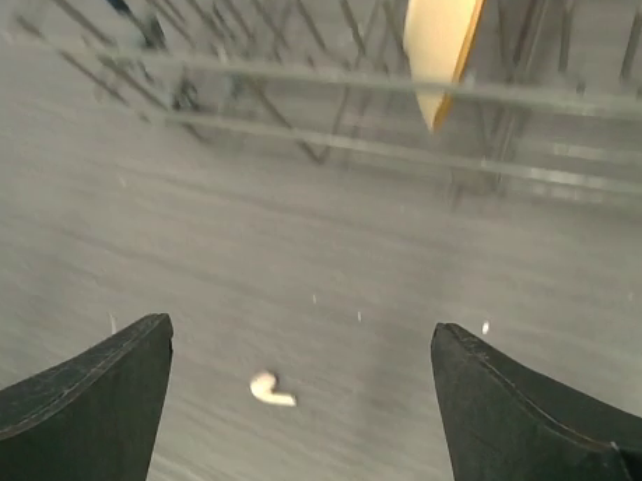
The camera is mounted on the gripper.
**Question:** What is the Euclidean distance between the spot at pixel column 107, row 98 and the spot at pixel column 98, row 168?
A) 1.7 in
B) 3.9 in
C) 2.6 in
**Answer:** C)

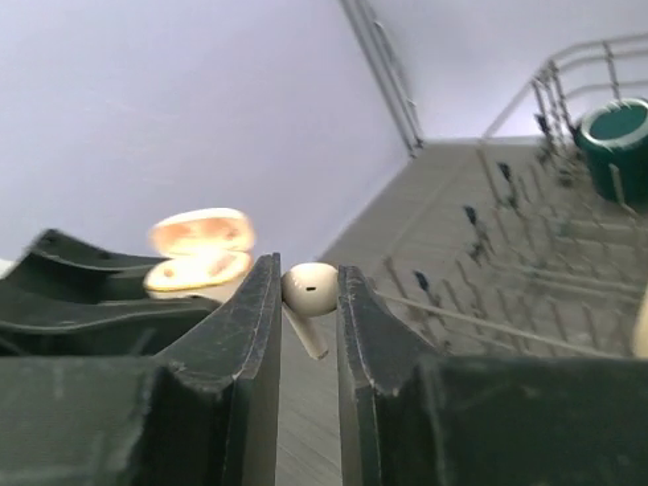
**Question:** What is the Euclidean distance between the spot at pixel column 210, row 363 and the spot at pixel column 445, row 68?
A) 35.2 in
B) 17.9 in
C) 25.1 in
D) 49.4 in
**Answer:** A)

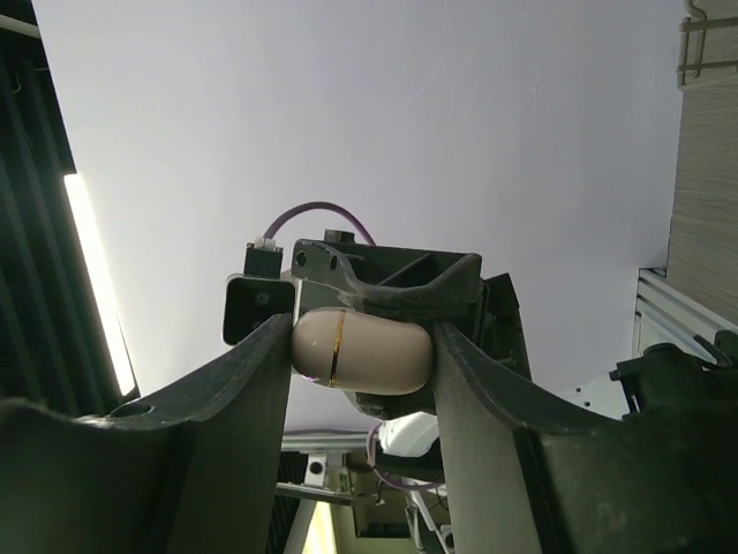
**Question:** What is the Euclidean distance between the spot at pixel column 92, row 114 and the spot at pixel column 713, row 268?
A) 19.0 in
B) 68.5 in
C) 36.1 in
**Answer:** C)

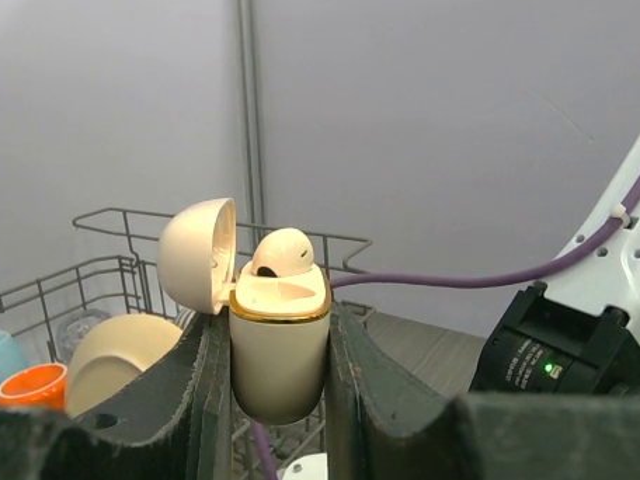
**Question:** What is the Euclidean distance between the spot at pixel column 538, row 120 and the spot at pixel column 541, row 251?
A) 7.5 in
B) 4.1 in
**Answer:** A)

